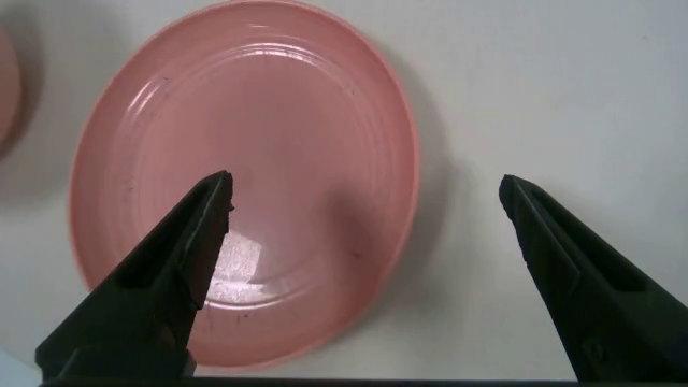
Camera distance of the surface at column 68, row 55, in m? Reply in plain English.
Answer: From where the picture was taken, the surface at column 68, row 55 is about 0.237 m away.
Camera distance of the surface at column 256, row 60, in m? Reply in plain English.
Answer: From where the picture was taken, the surface at column 256, row 60 is about 0.197 m away.
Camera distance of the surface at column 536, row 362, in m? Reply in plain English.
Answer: From where the picture was taken, the surface at column 536, row 362 is about 0.147 m away.
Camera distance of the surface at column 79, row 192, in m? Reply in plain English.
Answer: From where the picture was taken, the surface at column 79, row 192 is about 0.199 m away.
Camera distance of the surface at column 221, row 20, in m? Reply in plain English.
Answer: From where the picture was taken, the surface at column 221, row 20 is about 0.195 m away.
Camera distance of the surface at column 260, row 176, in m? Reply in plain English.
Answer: From where the picture was taken, the surface at column 260, row 176 is about 0.190 m away.
